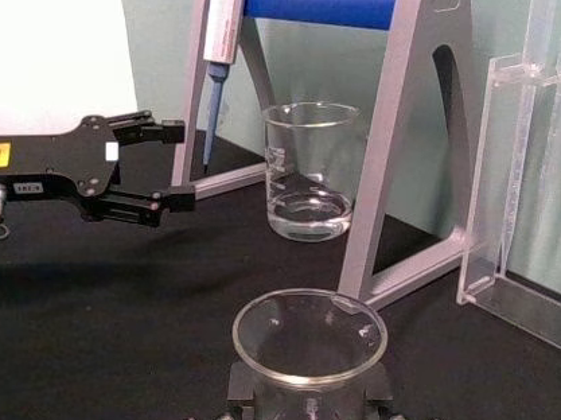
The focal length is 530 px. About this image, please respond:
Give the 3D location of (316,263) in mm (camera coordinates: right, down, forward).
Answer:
(32, 47, 469)

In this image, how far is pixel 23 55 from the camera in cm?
93.6

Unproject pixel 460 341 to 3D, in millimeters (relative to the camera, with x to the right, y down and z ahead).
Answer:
(126, 92, 369)

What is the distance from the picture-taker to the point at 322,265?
0.467 m

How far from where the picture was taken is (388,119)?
356 millimetres

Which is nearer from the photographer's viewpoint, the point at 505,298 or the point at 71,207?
the point at 505,298

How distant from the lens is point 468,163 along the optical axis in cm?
42.6

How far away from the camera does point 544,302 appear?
392 millimetres

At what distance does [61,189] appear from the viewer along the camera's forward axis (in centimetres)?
35.6

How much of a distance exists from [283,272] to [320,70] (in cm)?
25.1

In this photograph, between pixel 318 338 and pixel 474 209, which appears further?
pixel 474 209

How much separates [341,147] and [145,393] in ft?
0.863

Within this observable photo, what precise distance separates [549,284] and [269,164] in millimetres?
261

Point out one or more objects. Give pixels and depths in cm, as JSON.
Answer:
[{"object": "erlenmeyer flask", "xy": [310, 395], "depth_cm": 14.0}]

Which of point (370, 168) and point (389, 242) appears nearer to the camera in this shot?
point (370, 168)

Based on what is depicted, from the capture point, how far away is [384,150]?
14.23 inches

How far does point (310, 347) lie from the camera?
0.163 meters

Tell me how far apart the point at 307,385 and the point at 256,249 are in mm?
358
